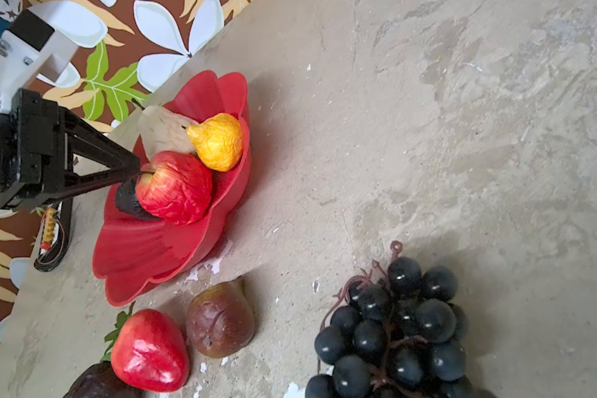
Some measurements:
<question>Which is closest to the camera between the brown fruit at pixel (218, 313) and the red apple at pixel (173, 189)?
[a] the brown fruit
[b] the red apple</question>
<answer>a</answer>
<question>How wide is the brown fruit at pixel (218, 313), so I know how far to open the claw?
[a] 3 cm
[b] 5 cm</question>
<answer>b</answer>
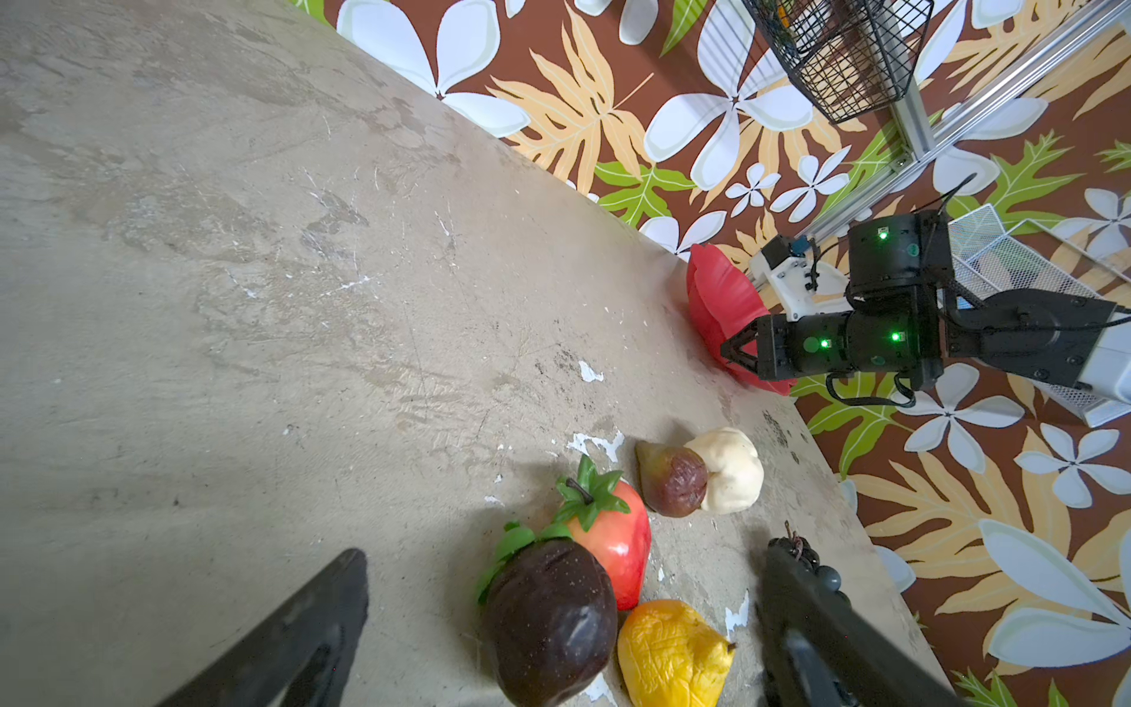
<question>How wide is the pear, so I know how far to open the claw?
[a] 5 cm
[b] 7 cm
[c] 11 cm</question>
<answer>a</answer>
